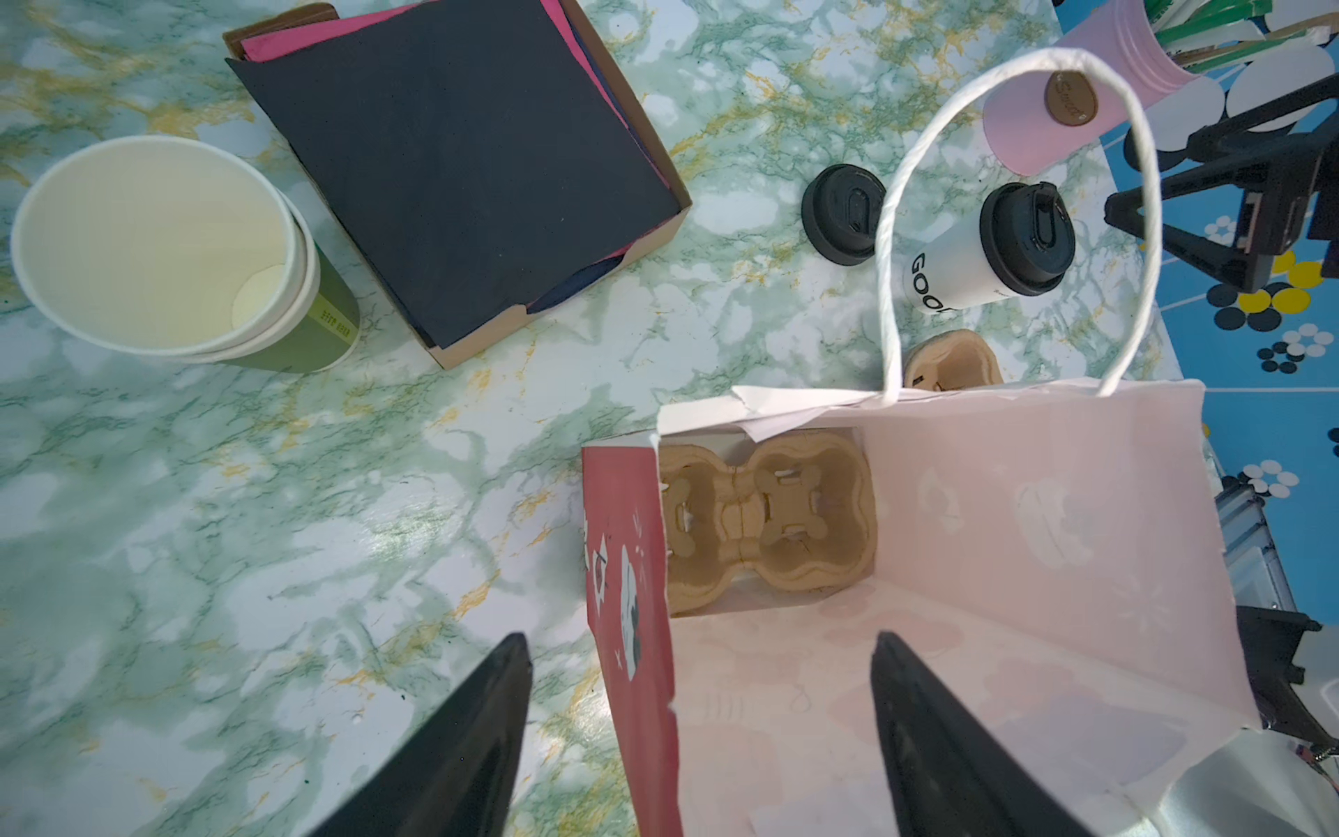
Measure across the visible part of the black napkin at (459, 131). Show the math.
Physical size ≈ 19.4 cm
Edges: (337, 217), (571, 54)
Size in the image = √((571 - 337)² + (217 - 54)²) = 285 px
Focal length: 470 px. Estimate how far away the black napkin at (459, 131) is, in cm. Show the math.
Depth = focal length × physical size / size in the image = 470 × 19.4 / 285 = 32.0 cm
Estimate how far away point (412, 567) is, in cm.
31.4
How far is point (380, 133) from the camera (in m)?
0.299
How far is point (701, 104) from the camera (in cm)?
43.4
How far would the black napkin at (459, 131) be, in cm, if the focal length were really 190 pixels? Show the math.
Depth = focal length × physical size / size in the image = 190 × 19.4 / 285 = 12.9 cm
